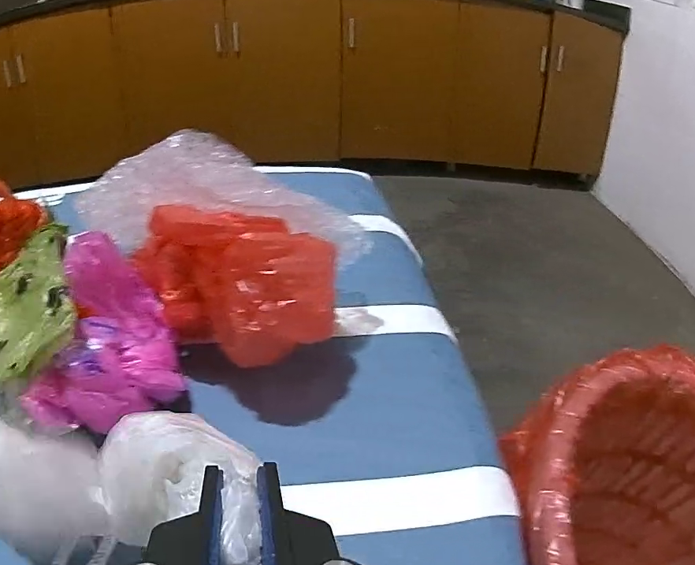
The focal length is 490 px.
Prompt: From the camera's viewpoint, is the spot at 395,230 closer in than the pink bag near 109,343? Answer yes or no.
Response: No

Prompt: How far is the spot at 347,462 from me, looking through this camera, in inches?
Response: 8.6 in

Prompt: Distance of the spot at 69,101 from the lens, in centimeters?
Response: 140.5 cm

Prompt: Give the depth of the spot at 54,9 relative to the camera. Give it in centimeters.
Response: 121.7 cm

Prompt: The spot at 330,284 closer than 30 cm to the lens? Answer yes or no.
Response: Yes

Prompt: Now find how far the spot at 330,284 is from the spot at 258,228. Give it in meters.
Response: 0.045 m

